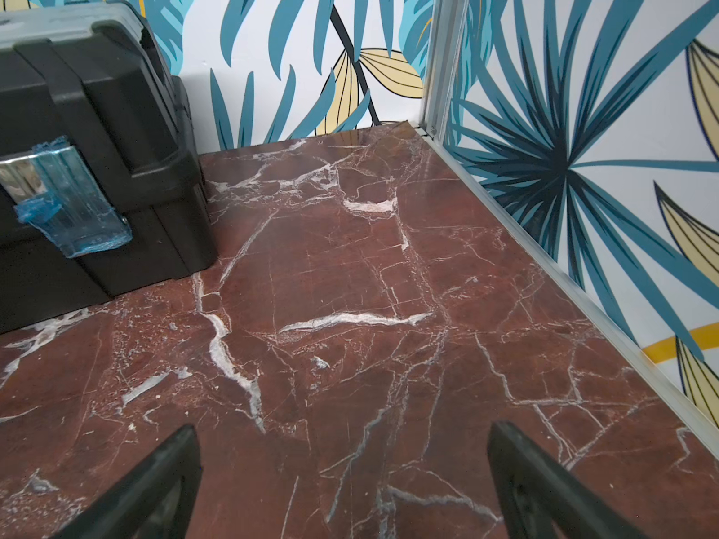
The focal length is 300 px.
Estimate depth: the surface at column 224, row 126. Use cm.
46.3 cm.
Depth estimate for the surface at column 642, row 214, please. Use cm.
27.6 cm.
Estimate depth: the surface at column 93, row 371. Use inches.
9.1 in.
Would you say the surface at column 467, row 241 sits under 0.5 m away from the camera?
Yes.
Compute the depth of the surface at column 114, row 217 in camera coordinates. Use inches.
8.2 in.
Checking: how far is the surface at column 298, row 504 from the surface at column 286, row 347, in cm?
10.0 cm.
